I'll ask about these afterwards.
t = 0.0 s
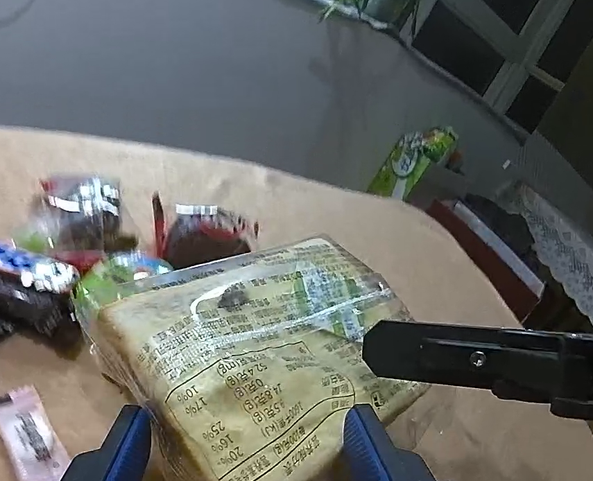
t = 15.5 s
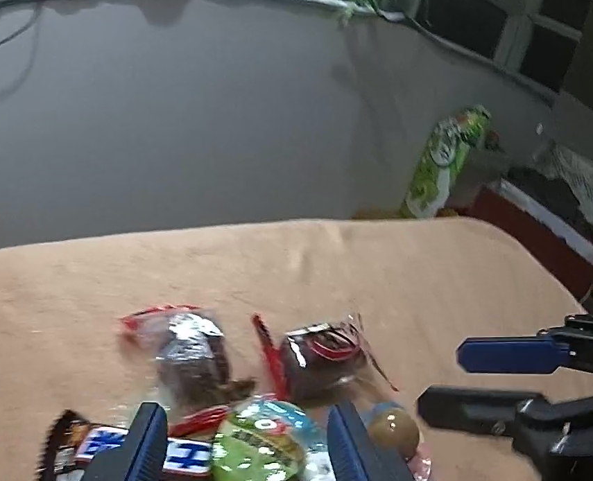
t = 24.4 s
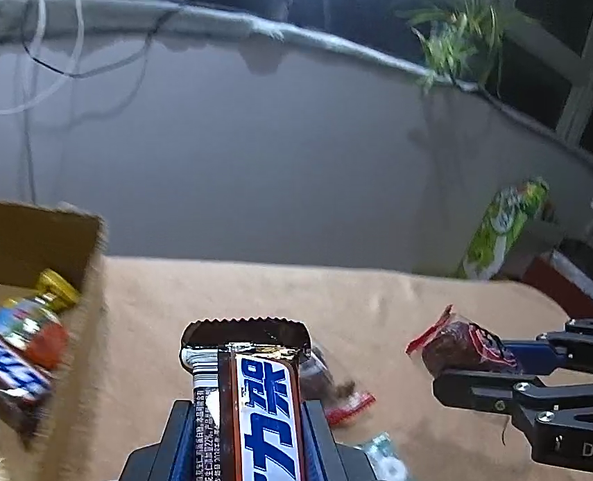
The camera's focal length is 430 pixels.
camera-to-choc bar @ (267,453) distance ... 90mm
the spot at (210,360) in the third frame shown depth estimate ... 115mm
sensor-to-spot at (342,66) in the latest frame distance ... 683mm
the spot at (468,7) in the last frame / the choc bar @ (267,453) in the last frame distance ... 893mm
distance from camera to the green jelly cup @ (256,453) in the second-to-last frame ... 160mm
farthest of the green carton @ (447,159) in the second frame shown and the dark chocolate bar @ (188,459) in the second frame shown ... the green carton
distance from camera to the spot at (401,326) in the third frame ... 342mm
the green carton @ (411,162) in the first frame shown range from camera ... 937mm
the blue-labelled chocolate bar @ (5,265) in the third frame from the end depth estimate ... 149mm
